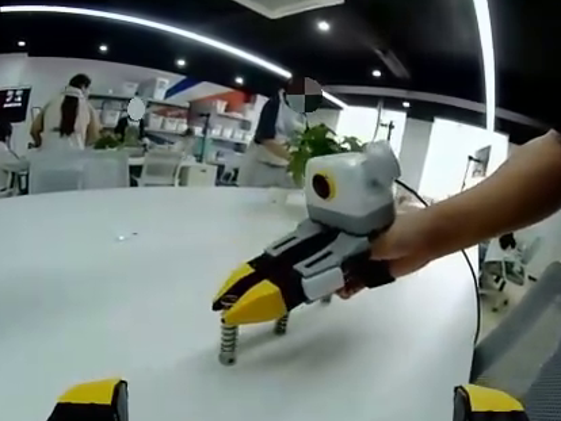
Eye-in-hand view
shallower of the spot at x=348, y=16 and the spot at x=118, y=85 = the spot at x=348, y=16
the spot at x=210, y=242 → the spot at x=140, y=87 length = 5.5 meters
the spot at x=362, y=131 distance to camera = 5.6 meters
